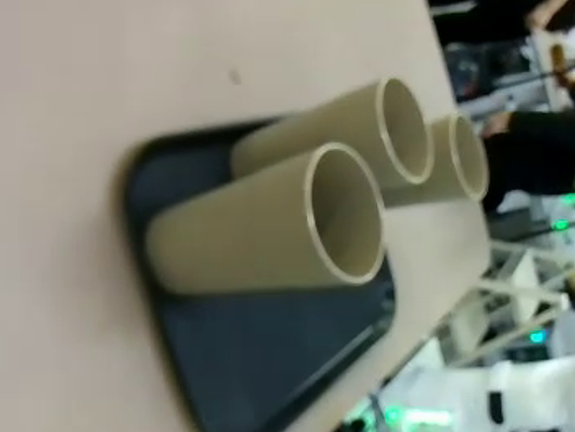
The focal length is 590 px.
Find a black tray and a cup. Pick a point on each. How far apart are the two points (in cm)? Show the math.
Black tray: pixel (252, 357), depth: about 49.6 cm
Cup: pixel (296, 225), depth: about 33.1 cm
Offset in the image plane: about 11.9 cm
Depth offset = 49.6 - 33.1 = 16.5 cm
Straight-line distance = sqrt(offset in the image plane^2 + depth offset^2) = sqrt(11.9^2 + 16.5^2) = 20.3 cm
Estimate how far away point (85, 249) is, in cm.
37.4
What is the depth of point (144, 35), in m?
0.440
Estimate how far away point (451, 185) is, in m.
0.549
